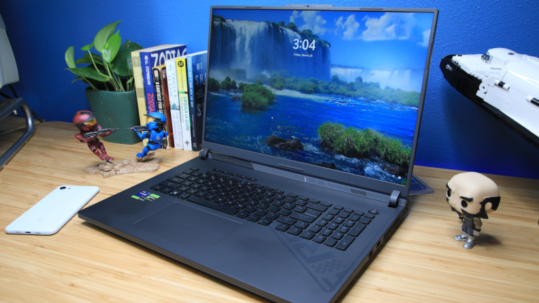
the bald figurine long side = 3.6 inches
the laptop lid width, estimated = 12.7 inches
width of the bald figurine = 2.4 inches
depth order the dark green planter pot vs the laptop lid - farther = the dark green planter pot
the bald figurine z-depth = 19.4 inches
